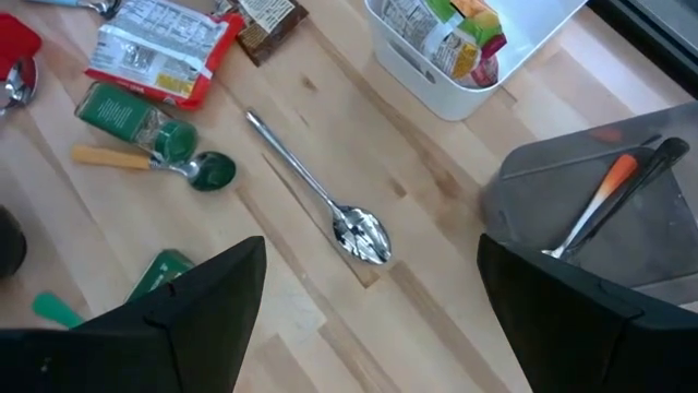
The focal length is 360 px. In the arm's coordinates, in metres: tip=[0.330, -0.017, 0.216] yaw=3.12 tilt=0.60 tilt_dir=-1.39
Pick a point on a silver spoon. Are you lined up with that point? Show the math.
Silver spoon: pixel (361, 234)
Where the gripper would land if lowered vertically: (392, 268)
Gap right in the image ≈ -0.027 m
Gap up in the image ≈ 0.031 m
Image right, in the arm's axes = (cos(yaw), sin(yaw)) = (cos(3.12), sin(3.12)) = (-1.000, 0.022)
Image up, in the arm's axes = (-sin(yaw), cos(yaw)) = (-0.022, -1.000)
Move = gap right * image right + gap up * image up = -0.027 * (-1.000, 0.022) + 0.031 * (-0.022, -1.000) = (0.026, -0.032) m
New position = tip + move = (0.330, -0.017) + (0.026, -0.032) = (0.356, -0.049) m
Distance to move = sqrt(0.026^2 + (-0.032)^2) = 0.041 m
Lined up (within 0.02 m)? 0.041 >= 0.02, so no
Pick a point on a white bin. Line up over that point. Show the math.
White bin: pixel (458, 59)
Where the gripper would land if lowered vertically: (392, 268)
Gap right in the image ≈ 0.055 m
Gap up in the image ≈ 0.148 m
Image right, in the arm's axes = (cos(yaw), sin(yaw)) = (cos(3.12), sin(3.12)) = (-1.000, 0.022)
Image up, in the arm's axes = (-sin(yaw), cos(yaw)) = (-0.022, -1.000)
Move = gap right * image right + gap up * image up = 0.055 * (-1.000, 0.022) + 0.148 * (-0.022, -1.000) = (-0.058, -0.147) m
New position = tip + move = (0.330, -0.017) + (-0.058, -0.147) = (0.272, -0.164) m
Distance to move = sqrt((-0.058)^2 + (-0.147)^2) = 0.158 m
Lined up already (within 0.02 m)? 0.158 >= 0.02, so no
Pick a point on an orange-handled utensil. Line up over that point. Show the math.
Orange-handled utensil: pixel (599, 202)
Where the gripper would land if lowered vertically: (392, 268)
Gap right in the image ≈ 0.187 m
Gap up in the image ≈ 0.056 m
Image right, in the arm's axes = (cos(yaw), sin(yaw)) = (cos(3.12), sin(3.12)) = (-1.000, 0.022)
Image up, in the arm's axes = (-sin(yaw), cos(yaw)) = (-0.022, -1.000)
Move = gap right * image right + gap up * image up = 0.187 * (-1.000, 0.022) + 0.056 * (-0.022, -1.000) = (-0.188, -0.052) m
New position = tip + move = (0.330, -0.017) + (-0.188, -0.052) = (0.142, -0.069) m
Distance to move = sqrt((-0.188)^2 + (-0.052)^2) = 0.195 m
Lined up already (within 0.02 m)? 0.195 >= 0.02, so no
